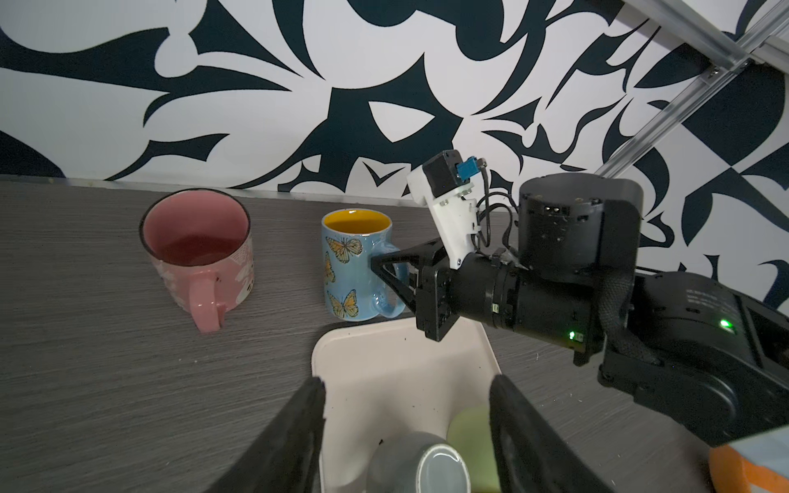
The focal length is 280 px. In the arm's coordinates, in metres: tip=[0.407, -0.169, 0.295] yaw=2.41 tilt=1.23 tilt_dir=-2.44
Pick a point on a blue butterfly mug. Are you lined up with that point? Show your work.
Blue butterfly mug: pixel (345, 265)
Going straight down, the gripper lands at: (306, 464)
Error right in the image ≈ -0.008 m, after correcting for the viewing angle (in raw pixels, the point is right of the landing spot)
Error up in the image ≈ 0.150 m
Image right, in the arm's axes = (cos(yaw), sin(yaw)) = (cos(2.41), sin(2.41)) = (-0.744, 0.668)
Image up, in the arm's axes = (-sin(yaw), cos(yaw)) = (-0.668, -0.744)
Move = error right × image right + error up × image up = -0.008 × (-0.744, 0.668) + 0.150 × (-0.668, -0.744) = (-0.094, -0.117) m
Target = tip + move = (0.407, -0.169) + (-0.094, -0.117) = (0.313, -0.286) m
Distance to move = √((-0.094)² + (-0.117)²) = 0.150 m
Lined up (within 0.02 m)? 0.150 ≥ 0.02, so no
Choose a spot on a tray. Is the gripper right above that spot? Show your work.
Tray: pixel (383, 363)
Going straight down, the gripper lands at: (306, 464)
Error right in the image ≈ 0.077 m
Error up in the image ≈ 0.103 m
Image right, in the arm's axes = (cos(yaw), sin(yaw)) = (cos(2.41), sin(2.41)) = (-0.744, 0.668)
Image up, in the arm's axes = (-sin(yaw), cos(yaw)) = (-0.668, -0.744)
Move = error right × image right + error up × image up = 0.077 × (-0.744, 0.668) + 0.103 × (-0.668, -0.744) = (-0.126, -0.025) m
Target = tip + move = (0.407, -0.169) + (-0.126, -0.025) = (0.281, -0.194) m
Distance to move = √((-0.126)² + (-0.025)²) = 0.128 m
Lined up (within 0.02 m)? 0.128 ≥ 0.02, so no
